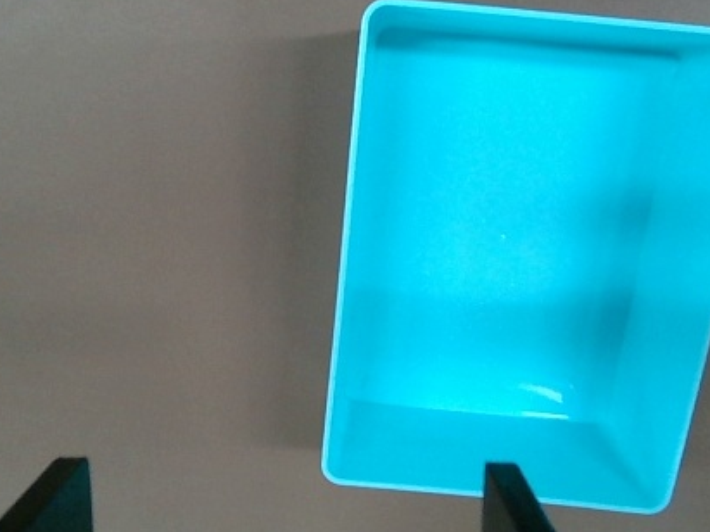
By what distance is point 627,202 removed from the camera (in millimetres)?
463

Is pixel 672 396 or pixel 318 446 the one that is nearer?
pixel 672 396

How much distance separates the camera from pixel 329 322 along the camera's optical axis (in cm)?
48.8

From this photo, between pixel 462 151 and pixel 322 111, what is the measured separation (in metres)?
0.098

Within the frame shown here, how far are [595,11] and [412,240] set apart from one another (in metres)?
0.190

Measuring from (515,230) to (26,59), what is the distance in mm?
351

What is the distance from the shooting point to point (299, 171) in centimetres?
44.9

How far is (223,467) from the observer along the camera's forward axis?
1.723ft

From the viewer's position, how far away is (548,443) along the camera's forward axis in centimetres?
48.6

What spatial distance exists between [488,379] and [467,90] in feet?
0.703

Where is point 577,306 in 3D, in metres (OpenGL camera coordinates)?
(0.161, -0.029, -0.490)

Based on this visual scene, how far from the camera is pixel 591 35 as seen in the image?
0.386 metres

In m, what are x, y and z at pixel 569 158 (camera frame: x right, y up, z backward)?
(0.145, 0.074, -0.454)

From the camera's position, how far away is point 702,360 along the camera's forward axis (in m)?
0.396

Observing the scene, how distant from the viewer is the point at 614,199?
463 mm

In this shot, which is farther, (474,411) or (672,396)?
(474,411)

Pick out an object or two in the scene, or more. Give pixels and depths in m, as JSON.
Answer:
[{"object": "bin", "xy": [524, 230], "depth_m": 0.473}]
